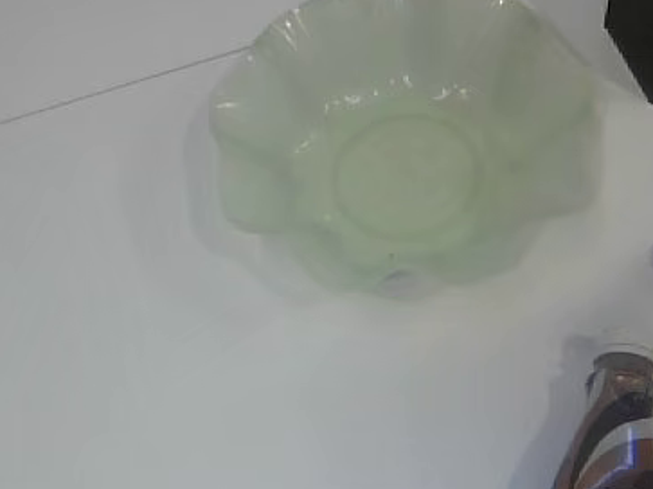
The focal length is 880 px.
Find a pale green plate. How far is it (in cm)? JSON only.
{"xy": [405, 121], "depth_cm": 56.5}
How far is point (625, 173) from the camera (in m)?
0.540
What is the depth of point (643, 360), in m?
0.449
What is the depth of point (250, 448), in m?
0.490
